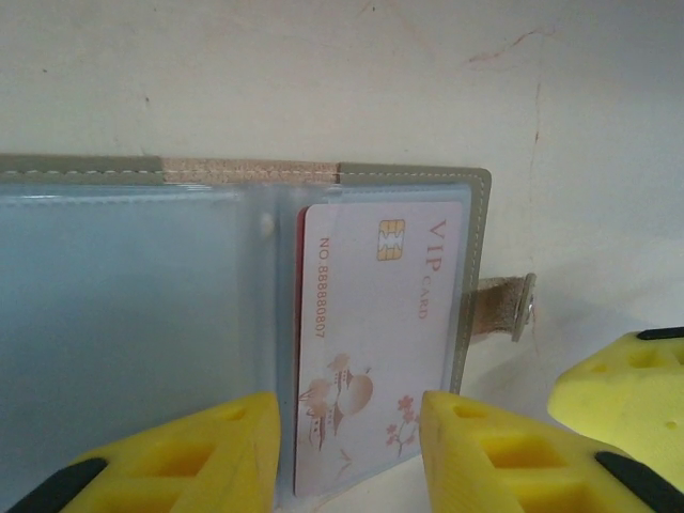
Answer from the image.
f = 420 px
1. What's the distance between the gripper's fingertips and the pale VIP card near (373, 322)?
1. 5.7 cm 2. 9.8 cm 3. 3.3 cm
3. 3.3 cm
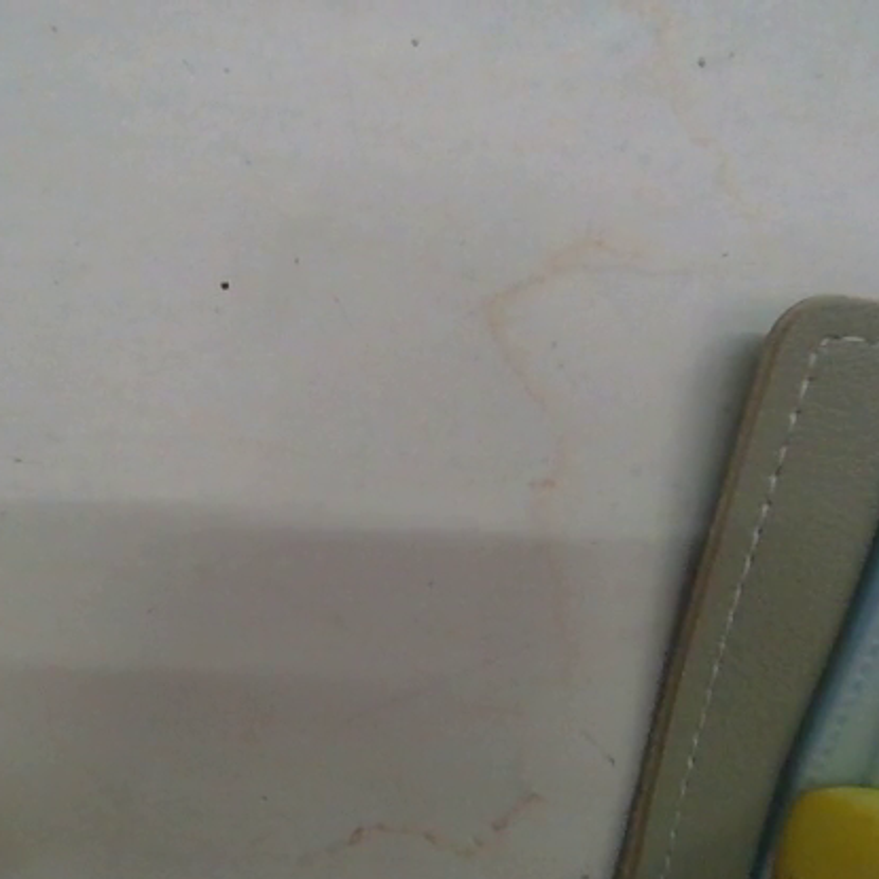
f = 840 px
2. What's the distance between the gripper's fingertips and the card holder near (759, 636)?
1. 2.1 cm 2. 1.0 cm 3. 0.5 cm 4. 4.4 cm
4. 4.4 cm
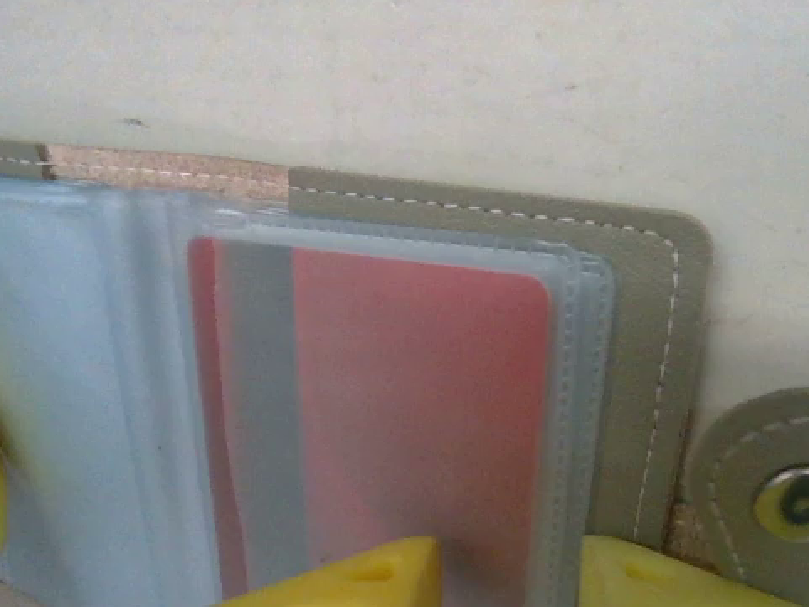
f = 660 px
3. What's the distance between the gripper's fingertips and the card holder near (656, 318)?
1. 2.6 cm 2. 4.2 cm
2. 4.2 cm
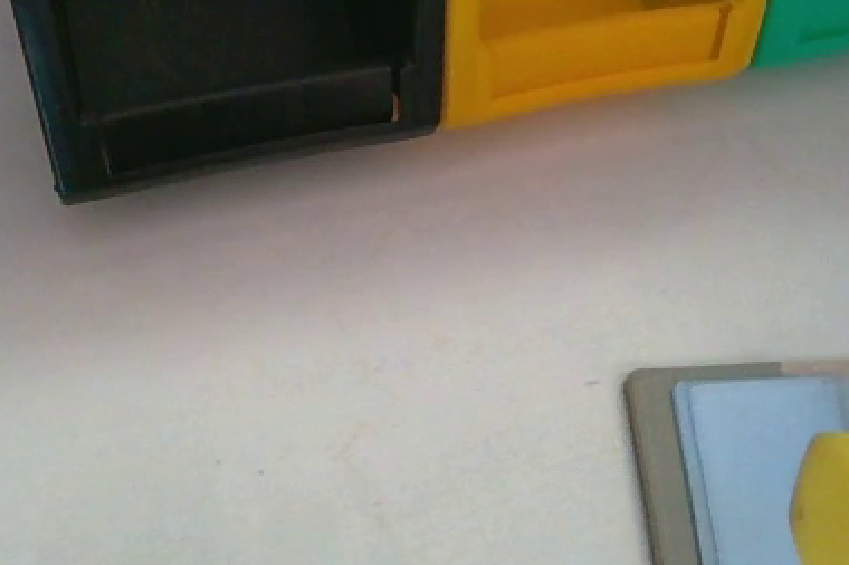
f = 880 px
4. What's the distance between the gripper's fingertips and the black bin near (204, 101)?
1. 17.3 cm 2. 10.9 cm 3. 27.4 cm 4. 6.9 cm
1. 17.3 cm
